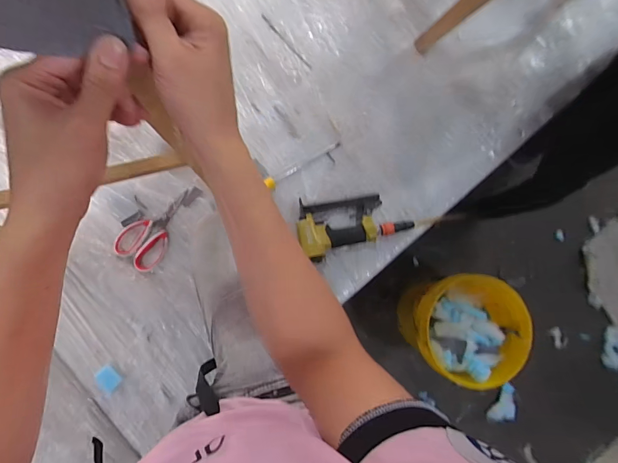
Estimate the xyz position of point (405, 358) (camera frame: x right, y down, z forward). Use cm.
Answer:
(36.5, 47.9, 139.0)

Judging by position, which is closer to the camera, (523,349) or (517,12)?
(517,12)

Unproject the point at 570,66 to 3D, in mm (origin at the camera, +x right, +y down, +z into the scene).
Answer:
(690, -435, 970)

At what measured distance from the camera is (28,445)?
272 mm

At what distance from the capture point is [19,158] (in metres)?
0.231

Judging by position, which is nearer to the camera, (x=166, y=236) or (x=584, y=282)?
(x=166, y=236)

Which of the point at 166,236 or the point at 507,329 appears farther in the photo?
the point at 507,329

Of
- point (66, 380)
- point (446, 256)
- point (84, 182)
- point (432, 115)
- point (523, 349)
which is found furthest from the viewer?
point (446, 256)

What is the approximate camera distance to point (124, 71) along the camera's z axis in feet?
0.801

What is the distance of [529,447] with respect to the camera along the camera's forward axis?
4.780ft

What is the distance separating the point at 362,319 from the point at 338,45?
0.976 metres

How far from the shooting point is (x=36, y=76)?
0.227 m

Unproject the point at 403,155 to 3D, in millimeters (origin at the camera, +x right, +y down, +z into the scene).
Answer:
(218, -175, 842)

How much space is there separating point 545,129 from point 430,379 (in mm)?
931

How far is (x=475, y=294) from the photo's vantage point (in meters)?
1.130

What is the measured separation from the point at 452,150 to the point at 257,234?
683 millimetres

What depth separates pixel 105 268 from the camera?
75.0cm

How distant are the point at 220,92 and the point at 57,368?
726 mm

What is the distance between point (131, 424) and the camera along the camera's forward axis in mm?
729

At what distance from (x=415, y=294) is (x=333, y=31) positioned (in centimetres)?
91.3

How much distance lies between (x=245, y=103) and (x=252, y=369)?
576 millimetres

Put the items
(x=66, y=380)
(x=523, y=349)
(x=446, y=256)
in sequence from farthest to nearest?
(x=446, y=256)
(x=523, y=349)
(x=66, y=380)

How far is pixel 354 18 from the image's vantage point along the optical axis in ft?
2.811
